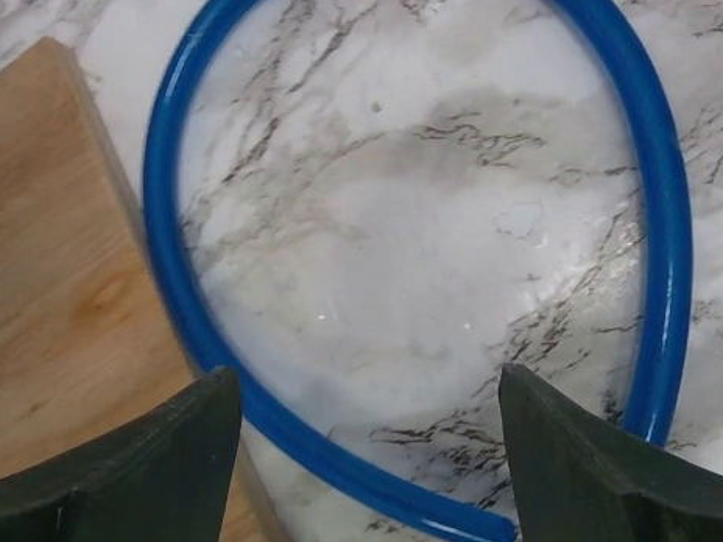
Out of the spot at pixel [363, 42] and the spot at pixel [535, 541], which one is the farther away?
It's the spot at pixel [363, 42].
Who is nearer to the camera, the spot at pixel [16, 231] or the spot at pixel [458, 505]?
It looks like the spot at pixel [458, 505] is nearer.
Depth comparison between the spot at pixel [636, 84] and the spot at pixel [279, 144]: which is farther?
The spot at pixel [279, 144] is the farther one.
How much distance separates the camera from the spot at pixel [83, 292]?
Its depth is about 0.231 meters.
